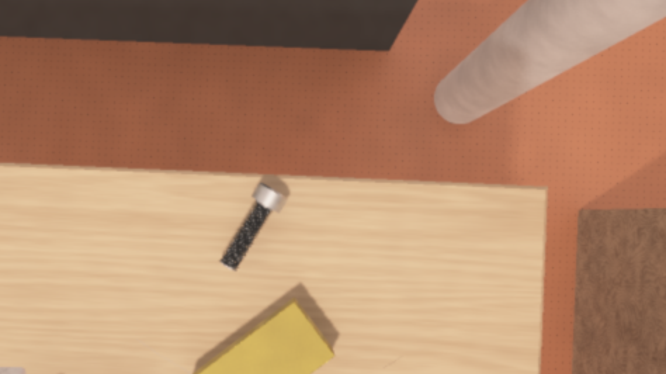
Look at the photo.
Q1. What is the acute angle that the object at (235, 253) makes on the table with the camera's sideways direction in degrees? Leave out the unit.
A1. 59

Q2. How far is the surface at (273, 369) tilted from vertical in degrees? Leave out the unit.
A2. 90

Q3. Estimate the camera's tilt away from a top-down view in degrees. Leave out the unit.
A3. 4

